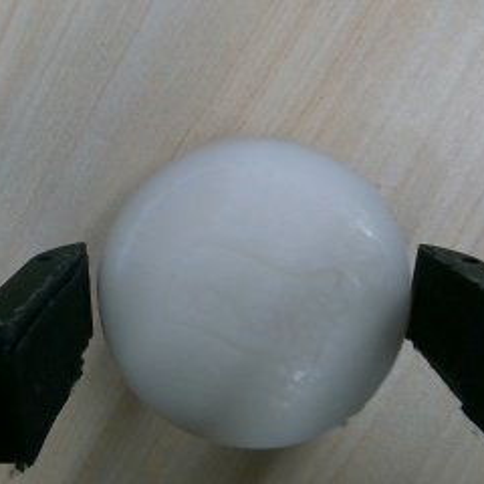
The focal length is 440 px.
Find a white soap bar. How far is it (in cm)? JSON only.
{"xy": [255, 277], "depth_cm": 7.4}
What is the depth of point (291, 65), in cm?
11.7
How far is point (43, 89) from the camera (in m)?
0.119
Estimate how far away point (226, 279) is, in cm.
7.5
